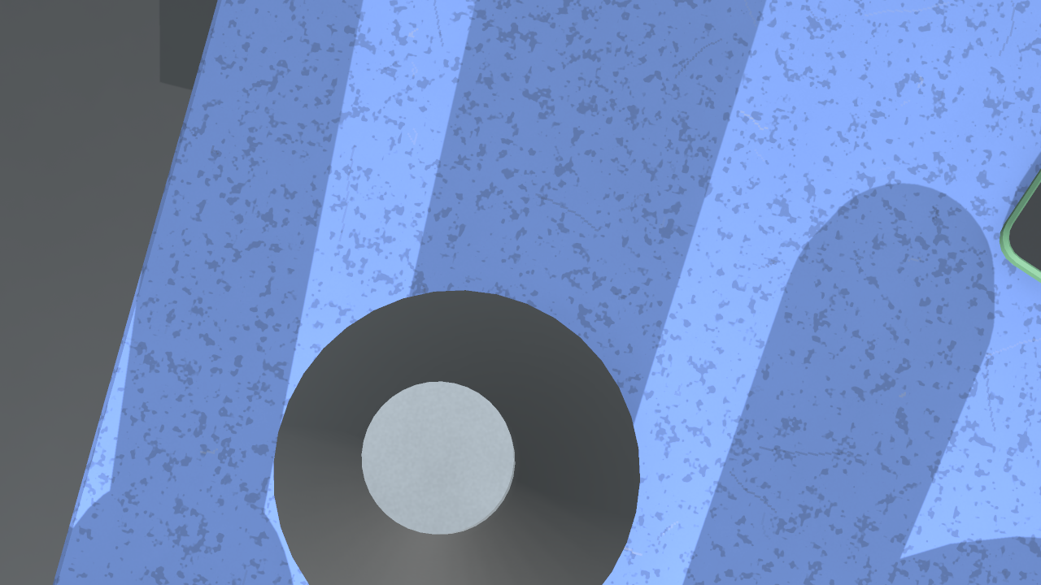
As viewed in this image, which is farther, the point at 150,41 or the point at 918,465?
the point at 150,41

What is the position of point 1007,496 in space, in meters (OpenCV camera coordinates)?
(0.178, 0.074, 0.662)

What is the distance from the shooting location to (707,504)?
2.176ft

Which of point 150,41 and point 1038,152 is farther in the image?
point 150,41

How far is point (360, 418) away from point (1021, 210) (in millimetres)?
356

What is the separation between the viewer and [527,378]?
40.3 centimetres

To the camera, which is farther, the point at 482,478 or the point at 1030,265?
the point at 1030,265

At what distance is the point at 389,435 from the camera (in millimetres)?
357

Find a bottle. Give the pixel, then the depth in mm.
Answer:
(456, 451), 357 mm

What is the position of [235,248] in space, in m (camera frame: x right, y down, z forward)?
(-0.107, -0.017, 0.678)

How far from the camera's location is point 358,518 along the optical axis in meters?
0.393

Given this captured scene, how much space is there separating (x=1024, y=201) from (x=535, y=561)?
337 millimetres

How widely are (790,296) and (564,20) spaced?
135 millimetres

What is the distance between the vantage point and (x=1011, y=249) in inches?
26.24

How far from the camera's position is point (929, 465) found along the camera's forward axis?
66.4cm

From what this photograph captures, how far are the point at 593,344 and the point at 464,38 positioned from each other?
0.414 ft

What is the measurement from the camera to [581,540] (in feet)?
1.353

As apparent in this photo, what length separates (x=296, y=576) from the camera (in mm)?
662
